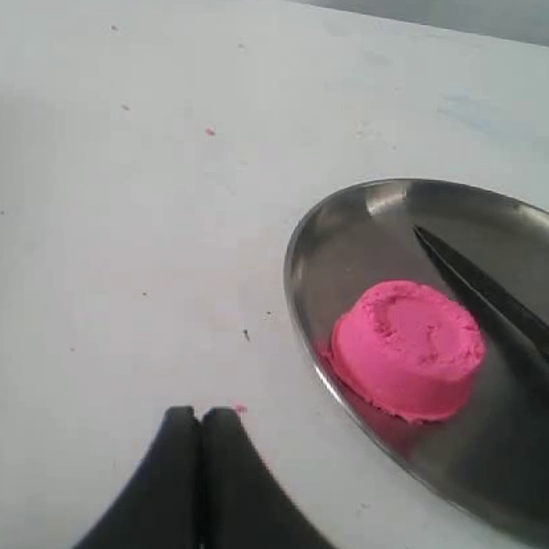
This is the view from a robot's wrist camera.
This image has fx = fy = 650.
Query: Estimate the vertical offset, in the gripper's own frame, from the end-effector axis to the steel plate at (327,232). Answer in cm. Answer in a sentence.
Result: The up/down move of the end effector in its own frame that lines it up with the steel plate at (327,232) is 3.9 cm down.
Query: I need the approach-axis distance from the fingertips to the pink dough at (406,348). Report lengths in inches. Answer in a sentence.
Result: The along-axis distance from the fingertips to the pink dough at (406,348) works out to 6.8 in.
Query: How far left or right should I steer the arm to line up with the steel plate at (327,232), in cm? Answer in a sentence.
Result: Laterally, the steel plate at (327,232) lies away from the gripper tips by 8.0 cm right.
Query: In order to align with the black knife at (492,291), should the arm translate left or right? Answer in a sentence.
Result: In the photo, the black knife at (492,291) is found to the right of the gripper.
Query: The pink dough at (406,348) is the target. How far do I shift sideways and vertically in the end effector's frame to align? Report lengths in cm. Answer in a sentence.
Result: The alignment correction needed for the pink dough at (406,348) in the end effector's frame is 9.7 cm right and 6.3 cm down.
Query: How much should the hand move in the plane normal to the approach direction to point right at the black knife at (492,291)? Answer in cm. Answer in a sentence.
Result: To line the gripper up with the black knife at (492,291) in its own frame, it should move 17.8 cm right and 7.2 cm down.
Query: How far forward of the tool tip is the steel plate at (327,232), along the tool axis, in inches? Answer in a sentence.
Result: Ignoring sideways offset, the steel plate at (327,232) is ahead of the fingertips along the tool axis by 11.1 in.
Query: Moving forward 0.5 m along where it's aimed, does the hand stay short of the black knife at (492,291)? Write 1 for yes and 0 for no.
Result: 0
